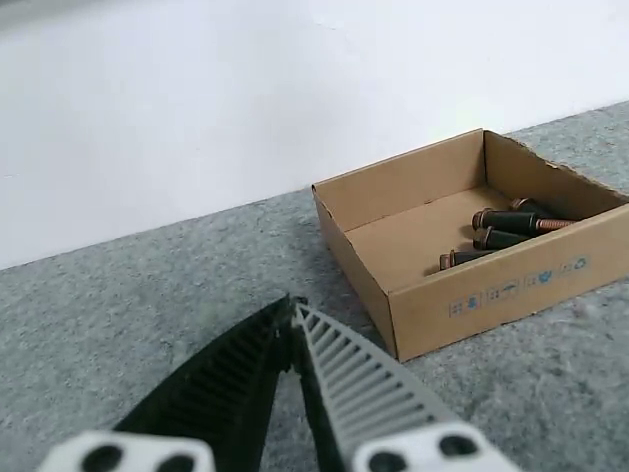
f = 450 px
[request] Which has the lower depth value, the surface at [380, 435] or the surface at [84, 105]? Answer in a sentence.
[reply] It looks like the surface at [380, 435] is nearer.
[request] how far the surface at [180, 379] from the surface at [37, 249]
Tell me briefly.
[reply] 0.445m
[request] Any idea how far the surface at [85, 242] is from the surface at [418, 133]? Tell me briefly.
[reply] 0.357m or so.
